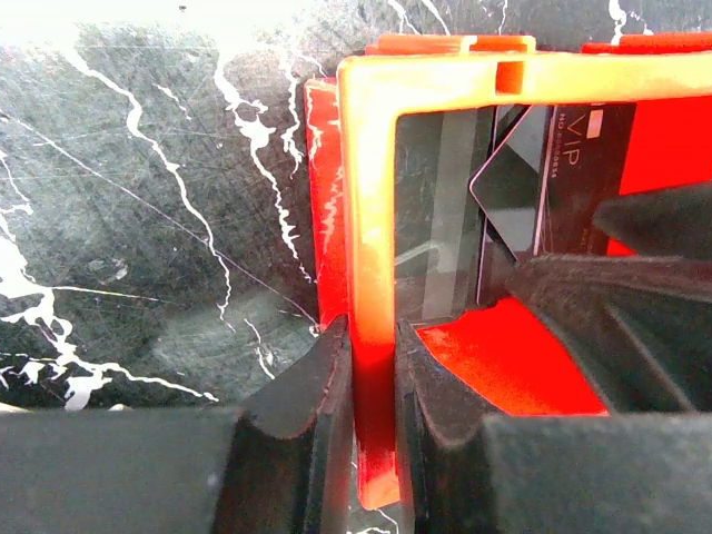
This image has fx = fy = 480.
Tell me the distance from the camera to the spot at pixel (573, 135). -> around 19 centimetres
Do you think the spot at pixel (668, 407) or the spot at pixel (166, 248) is closer to the camera? -> the spot at pixel (668, 407)
What depth does the camera see the spot at pixel (116, 418) at? -> around 3 centimetres
